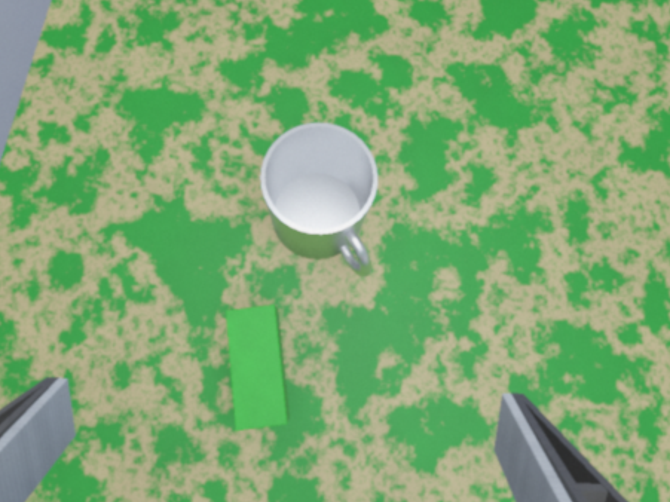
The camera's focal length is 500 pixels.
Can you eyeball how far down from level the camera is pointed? Roughly 78°.
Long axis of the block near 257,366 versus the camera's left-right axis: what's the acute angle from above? Roughly 83°.
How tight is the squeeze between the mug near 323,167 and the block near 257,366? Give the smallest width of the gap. Roughly 55 millimeters.
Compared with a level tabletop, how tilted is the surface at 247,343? Roughly 0°.
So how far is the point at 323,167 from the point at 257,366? Roughly 197 millimeters.
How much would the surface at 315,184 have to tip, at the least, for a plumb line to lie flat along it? Roughly 90°.
